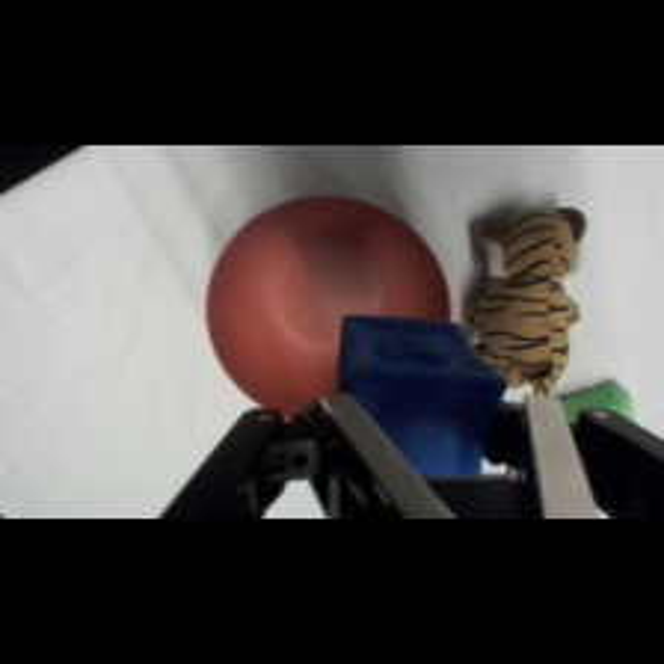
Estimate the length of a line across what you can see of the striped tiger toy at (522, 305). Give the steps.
Actual size: about 12.5 cm
Endpoints: (510, 388), (537, 209)
Apparent size = sqrt((537 - 510)^2 + (388 - 209)^2) = 181 px
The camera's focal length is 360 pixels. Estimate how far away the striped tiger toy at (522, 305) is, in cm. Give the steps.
Distance = focal length * actual size / apparent size = 360 * 12.5 / 181 = 24.9 cm
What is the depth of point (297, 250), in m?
0.292
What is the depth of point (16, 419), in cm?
36.5
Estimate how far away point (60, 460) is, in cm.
38.6
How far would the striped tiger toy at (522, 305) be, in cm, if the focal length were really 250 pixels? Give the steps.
Distance = focal length * actual size / apparent size = 250 * 12.5 / 181 = 17.3 cm
